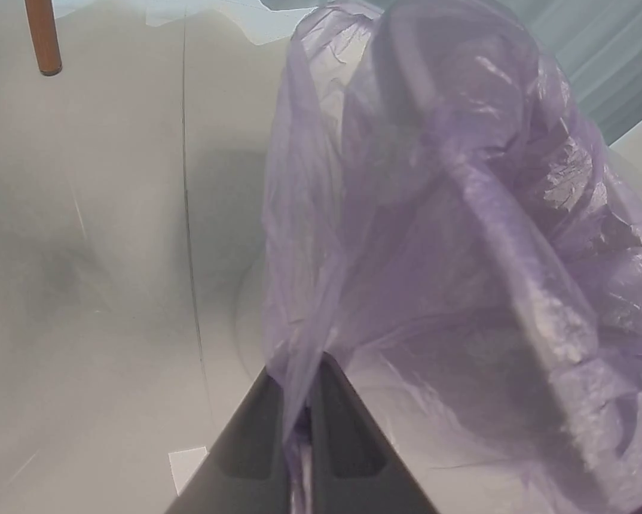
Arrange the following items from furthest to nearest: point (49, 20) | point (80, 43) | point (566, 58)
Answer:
point (566, 58) → point (80, 43) → point (49, 20)

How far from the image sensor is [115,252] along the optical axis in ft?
0.772

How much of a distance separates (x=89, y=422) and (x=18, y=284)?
0.121m

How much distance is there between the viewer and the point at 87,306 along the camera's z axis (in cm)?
21.1

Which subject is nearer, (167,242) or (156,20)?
(167,242)

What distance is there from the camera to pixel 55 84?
0.240m

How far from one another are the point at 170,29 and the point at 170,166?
10.23 inches

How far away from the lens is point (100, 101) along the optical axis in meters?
0.264

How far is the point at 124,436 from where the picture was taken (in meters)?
0.195

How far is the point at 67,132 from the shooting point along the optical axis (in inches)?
9.32

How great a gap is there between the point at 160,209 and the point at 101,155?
85 millimetres

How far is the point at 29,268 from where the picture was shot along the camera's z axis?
192mm

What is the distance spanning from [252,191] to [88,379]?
23.5cm

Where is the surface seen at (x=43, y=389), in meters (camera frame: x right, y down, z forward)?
(-0.200, 0.109, 0.175)

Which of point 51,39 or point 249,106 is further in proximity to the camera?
point 249,106

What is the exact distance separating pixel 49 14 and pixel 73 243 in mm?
244

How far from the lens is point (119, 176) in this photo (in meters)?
0.255

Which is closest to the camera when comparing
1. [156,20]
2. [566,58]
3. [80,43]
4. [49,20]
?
[49,20]

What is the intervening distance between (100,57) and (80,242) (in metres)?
0.253

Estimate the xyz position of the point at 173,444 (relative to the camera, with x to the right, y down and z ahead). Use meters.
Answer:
(-0.109, 0.149, 0.211)

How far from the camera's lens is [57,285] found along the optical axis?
20.2 centimetres

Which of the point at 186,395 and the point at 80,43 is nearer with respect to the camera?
the point at 186,395

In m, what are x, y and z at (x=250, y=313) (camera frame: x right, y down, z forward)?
(-0.063, 0.052, 0.279)
